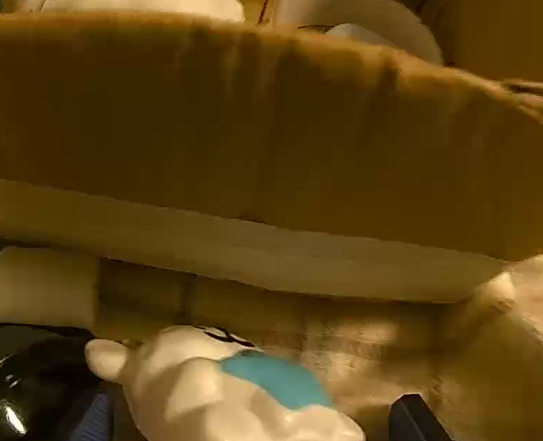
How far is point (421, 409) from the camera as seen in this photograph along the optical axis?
0.313ft

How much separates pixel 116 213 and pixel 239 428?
53 millimetres

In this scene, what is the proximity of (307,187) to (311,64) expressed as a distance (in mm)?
28

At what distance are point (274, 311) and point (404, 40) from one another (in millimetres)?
133

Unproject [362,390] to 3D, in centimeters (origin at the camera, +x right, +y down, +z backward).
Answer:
(2.9, 5.2, -12.5)

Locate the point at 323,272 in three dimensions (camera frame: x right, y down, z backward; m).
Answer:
(0.014, 0.013, -0.112)

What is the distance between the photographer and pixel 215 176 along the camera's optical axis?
0.252ft

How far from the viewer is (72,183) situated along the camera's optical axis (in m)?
0.083

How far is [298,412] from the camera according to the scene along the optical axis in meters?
0.083

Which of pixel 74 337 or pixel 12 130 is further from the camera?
pixel 74 337

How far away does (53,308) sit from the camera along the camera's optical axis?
112 millimetres

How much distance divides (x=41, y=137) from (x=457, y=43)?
17.4 cm

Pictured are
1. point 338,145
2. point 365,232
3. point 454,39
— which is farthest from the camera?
point 454,39

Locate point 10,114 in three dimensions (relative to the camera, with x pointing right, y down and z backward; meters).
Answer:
(-0.045, -0.020, -0.065)

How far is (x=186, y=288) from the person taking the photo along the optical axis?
0.148 metres

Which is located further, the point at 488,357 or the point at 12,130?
the point at 488,357

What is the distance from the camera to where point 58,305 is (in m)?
0.112

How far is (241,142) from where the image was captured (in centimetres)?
6.8

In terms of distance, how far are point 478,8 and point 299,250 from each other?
0.140 metres

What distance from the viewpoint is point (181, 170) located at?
0.076 metres

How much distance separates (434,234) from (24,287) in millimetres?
109

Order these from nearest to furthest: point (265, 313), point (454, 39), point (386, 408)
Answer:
point (386, 408), point (265, 313), point (454, 39)

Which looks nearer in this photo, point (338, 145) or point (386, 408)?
point (338, 145)
